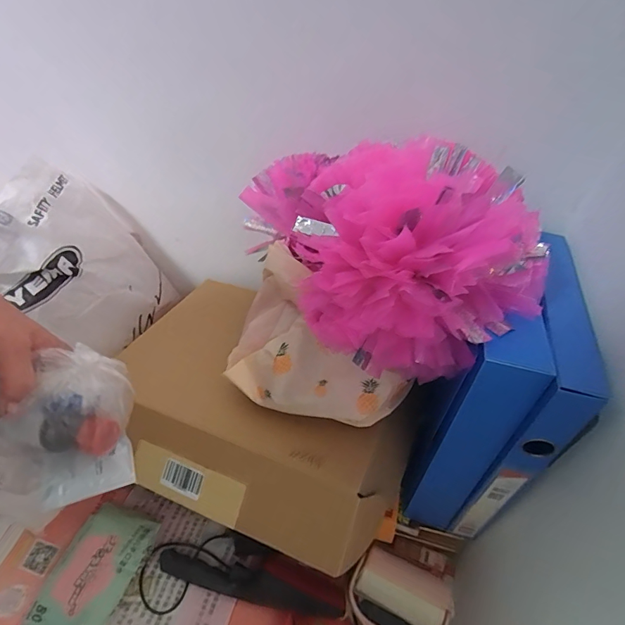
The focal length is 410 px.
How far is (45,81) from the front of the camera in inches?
22.73

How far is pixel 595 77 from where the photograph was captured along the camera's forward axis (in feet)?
0.838

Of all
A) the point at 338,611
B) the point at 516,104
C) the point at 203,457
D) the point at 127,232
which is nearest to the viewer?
the point at 516,104

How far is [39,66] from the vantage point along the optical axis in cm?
56.7

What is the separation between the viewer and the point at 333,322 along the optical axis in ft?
1.150

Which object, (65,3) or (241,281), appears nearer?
(65,3)

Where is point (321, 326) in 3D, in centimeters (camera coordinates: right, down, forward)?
(0.8, 1.2, 36.4)

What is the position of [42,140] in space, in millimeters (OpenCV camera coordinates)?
(-408, -260, 626)

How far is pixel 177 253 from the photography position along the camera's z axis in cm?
69.4

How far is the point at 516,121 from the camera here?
33.4 cm

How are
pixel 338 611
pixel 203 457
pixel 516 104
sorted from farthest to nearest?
pixel 338 611 → pixel 203 457 → pixel 516 104

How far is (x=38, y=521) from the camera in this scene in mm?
543

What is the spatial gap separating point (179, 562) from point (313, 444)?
0.269m

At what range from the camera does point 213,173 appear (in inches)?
23.55

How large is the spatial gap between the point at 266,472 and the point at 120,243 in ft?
1.370

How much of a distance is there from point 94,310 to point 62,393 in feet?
0.893

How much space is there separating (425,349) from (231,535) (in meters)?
0.425

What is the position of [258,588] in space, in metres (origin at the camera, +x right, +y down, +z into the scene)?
(-0.068, 0.348, 0.521)

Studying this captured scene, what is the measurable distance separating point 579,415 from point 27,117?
2.576 feet

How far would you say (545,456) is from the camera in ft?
1.250

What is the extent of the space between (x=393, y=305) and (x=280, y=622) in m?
0.457

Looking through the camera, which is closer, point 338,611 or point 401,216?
point 401,216

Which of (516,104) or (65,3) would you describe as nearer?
(516,104)
